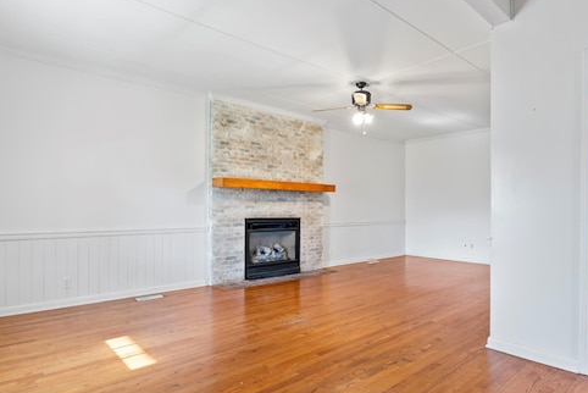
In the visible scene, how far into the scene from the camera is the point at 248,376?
2.55 metres

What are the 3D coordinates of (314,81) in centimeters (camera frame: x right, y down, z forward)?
(30, -158, 471)

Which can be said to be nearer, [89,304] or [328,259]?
[89,304]

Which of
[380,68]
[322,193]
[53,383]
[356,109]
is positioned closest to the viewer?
[53,383]

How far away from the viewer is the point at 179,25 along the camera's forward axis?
342cm

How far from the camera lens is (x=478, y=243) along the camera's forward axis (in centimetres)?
705

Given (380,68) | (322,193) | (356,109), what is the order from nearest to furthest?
(380,68)
(356,109)
(322,193)

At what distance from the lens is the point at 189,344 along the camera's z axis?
10.5ft

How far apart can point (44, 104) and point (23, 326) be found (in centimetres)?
249

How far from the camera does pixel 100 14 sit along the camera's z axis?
3317mm

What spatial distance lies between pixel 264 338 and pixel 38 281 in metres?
2.90

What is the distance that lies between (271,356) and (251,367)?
8.7 inches

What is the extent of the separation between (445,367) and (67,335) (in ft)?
11.3

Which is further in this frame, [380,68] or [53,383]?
[380,68]

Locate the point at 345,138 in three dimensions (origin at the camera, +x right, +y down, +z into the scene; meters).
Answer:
(1.18, -1.29, 7.56)

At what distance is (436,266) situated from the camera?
6.76m

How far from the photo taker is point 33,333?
3611mm

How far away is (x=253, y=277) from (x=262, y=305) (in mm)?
1541

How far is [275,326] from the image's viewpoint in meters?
3.58

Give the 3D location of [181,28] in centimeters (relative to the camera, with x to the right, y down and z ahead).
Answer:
(-107, -163, 349)

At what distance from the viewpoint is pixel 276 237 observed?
6.49 m

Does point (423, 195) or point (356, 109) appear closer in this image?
point (356, 109)

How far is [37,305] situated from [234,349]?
9.01ft
